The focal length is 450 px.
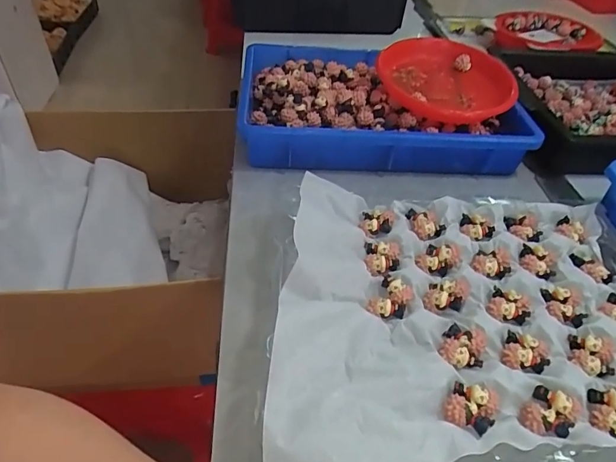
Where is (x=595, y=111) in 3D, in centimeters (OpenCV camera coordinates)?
(42.4, -17.6, 65.8)

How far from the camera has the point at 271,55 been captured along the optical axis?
0.69 meters

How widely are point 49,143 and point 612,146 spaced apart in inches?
34.31

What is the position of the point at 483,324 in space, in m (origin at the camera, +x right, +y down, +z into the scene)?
(0.139, 0.074, 0.355)

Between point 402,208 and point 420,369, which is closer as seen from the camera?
point 420,369

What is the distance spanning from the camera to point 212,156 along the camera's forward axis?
0.82 m

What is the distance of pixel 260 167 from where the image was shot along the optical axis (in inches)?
21.67

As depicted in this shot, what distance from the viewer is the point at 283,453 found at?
0.26m

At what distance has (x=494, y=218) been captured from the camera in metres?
0.46

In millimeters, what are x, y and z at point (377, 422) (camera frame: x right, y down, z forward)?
(44, 121, 282)

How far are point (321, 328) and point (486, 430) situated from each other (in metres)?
0.13

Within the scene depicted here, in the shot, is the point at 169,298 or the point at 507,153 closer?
the point at 169,298

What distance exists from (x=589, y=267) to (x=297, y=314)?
286 mm

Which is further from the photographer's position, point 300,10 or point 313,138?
point 300,10

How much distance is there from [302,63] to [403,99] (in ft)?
0.54

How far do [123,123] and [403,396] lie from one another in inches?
25.65

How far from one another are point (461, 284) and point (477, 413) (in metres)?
0.12

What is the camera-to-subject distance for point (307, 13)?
2.817 feet

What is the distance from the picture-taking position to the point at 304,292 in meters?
0.35

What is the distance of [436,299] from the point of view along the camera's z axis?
0.37 m

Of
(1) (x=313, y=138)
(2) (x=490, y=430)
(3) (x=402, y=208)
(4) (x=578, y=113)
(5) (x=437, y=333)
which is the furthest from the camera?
(4) (x=578, y=113)

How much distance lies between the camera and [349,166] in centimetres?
55.1

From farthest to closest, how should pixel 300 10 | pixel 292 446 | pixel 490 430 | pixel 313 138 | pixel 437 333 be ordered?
pixel 300 10 → pixel 313 138 → pixel 437 333 → pixel 490 430 → pixel 292 446
